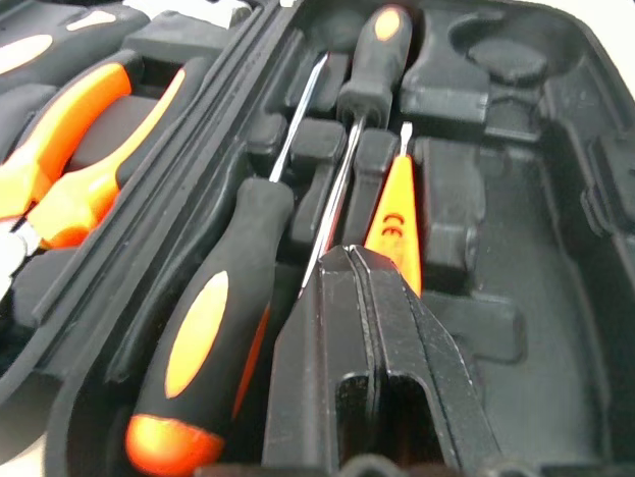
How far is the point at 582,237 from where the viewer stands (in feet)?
0.414

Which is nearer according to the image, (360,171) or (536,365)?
(536,365)

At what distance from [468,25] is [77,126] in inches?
7.22

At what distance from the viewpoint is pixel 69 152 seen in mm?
142

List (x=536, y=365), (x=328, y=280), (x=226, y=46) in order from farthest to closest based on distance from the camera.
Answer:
(x=226, y=46)
(x=536, y=365)
(x=328, y=280)

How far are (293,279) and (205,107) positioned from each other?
0.071 m

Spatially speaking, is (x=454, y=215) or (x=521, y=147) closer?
(x=454, y=215)

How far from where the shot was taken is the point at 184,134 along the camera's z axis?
133 mm

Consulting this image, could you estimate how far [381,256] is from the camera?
89 mm

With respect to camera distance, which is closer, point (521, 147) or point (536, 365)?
point (536, 365)

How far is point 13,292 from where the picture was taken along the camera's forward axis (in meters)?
0.102

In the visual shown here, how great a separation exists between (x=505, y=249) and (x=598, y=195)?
0.032 meters

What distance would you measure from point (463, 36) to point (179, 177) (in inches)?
6.16

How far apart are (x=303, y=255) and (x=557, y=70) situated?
0.492 ft

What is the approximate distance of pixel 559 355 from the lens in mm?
111

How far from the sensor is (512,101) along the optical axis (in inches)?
6.64

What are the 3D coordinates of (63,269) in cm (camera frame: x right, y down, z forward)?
(-6.3, 0.8, 9.9)

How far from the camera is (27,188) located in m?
0.121

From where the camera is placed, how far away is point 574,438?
0.098 meters

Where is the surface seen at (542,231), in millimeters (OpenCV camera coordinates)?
(78, -2, 138)

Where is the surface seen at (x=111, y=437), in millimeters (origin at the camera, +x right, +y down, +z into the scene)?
(-44, 43, 85)

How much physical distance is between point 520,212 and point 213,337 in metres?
0.114

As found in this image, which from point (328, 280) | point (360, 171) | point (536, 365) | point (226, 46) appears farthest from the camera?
point (226, 46)
